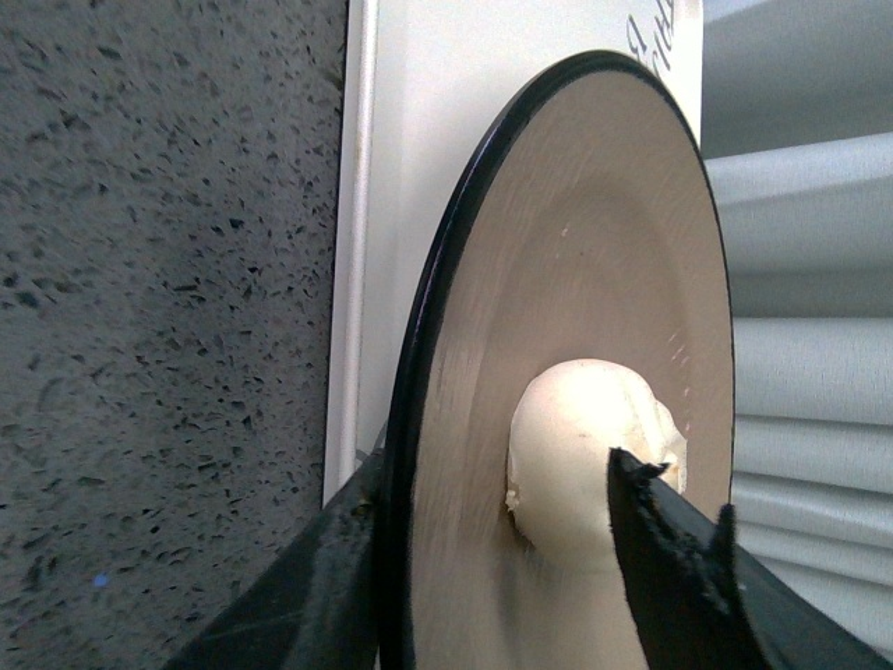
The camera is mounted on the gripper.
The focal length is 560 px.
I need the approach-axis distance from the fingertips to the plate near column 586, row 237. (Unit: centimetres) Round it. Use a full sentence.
The along-axis distance from the fingertips to the plate near column 586, row 237 works out to 8 centimeters.

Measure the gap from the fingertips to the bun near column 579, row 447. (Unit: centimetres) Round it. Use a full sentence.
The bun near column 579, row 447 is located 4 centimeters from the end effector's fingertips.

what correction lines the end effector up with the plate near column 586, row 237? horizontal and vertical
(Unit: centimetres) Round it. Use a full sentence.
In the plane perpendicular to the gripper's axis, the tool must move to align with the plate near column 586, row 237 by 3 centimeters right and 1 centimeter up.

